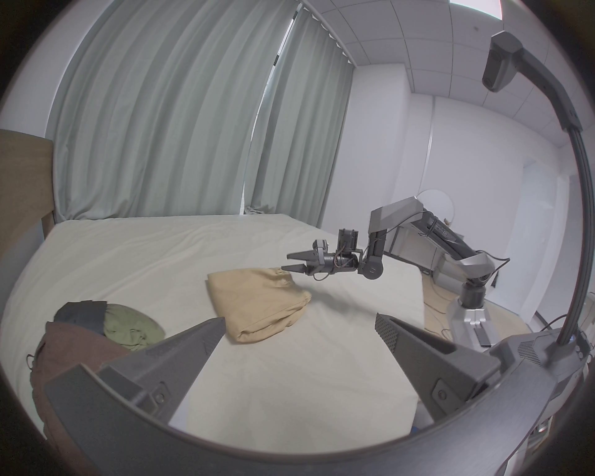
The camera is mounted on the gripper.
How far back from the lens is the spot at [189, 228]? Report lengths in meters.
0.816 meters
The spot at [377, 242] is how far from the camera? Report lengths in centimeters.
40.0 centimeters
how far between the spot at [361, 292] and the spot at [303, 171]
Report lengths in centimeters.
161.6 centimeters
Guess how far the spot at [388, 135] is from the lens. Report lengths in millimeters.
1763 millimeters
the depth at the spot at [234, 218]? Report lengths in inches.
48.7 inches
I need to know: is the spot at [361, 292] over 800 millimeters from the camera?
No
